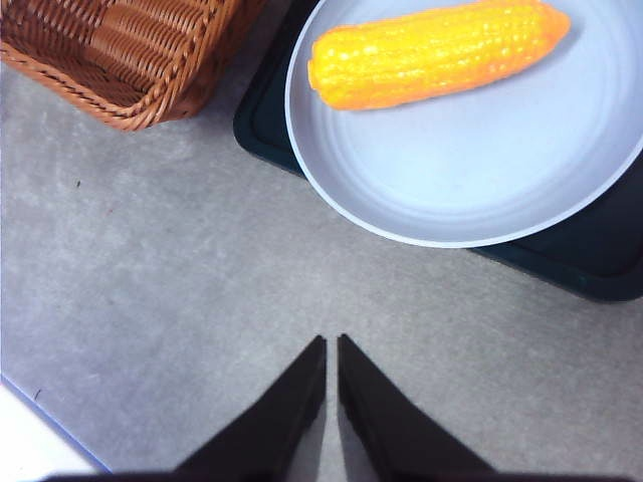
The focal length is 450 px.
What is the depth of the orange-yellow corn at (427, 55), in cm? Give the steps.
True span ≈ 13.9 cm
Edges: (308, 77), (569, 29)
Span in pixels = √((569 − 308)² + (77 − 29)²) = 265 px
Distance from the camera = focal length × true span / span in pixels = 450 × 13.9 / 265 = 23.6 cm
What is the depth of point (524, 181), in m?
0.24
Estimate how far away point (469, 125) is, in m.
0.26
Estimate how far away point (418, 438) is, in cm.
7.2
